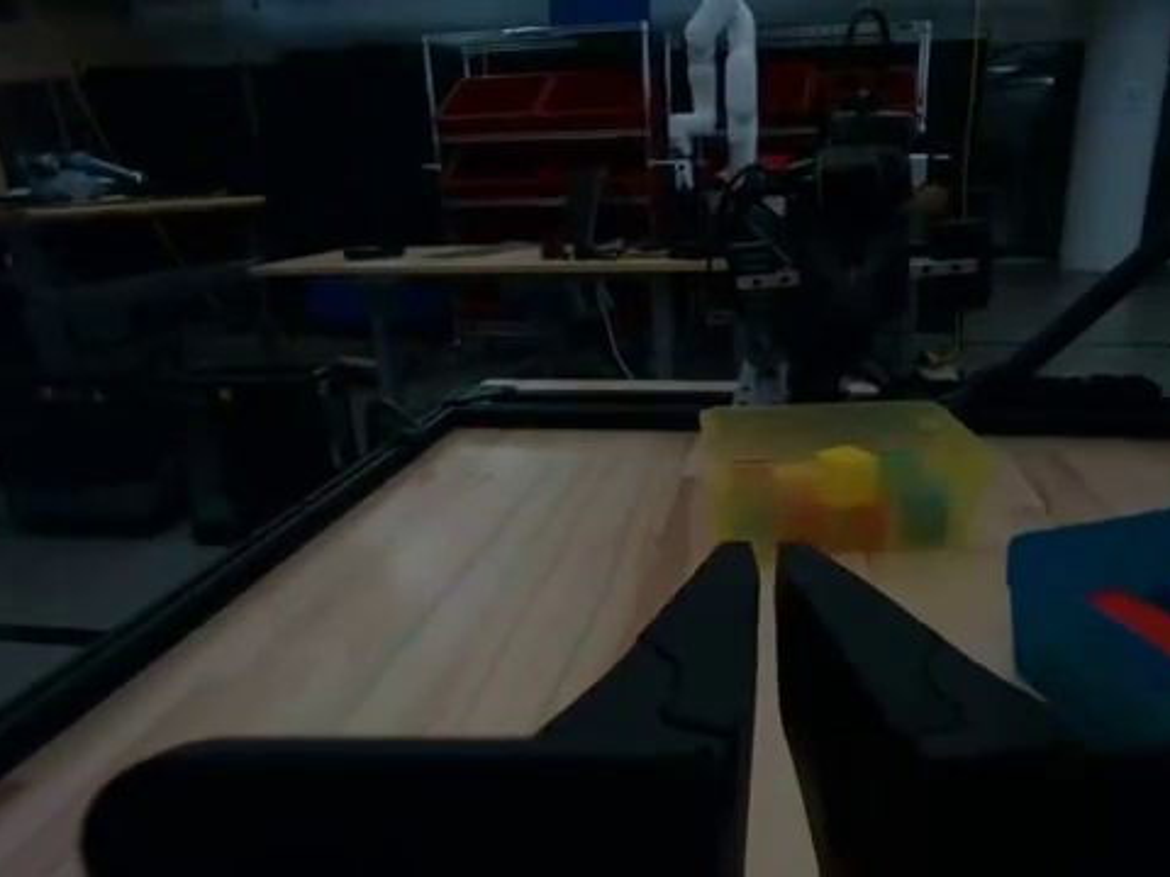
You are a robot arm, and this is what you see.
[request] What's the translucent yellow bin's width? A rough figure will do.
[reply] Around 18 centimetres, I'd say.
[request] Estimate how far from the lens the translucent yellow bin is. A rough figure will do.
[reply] The translucent yellow bin sits about 51 centimetres away.
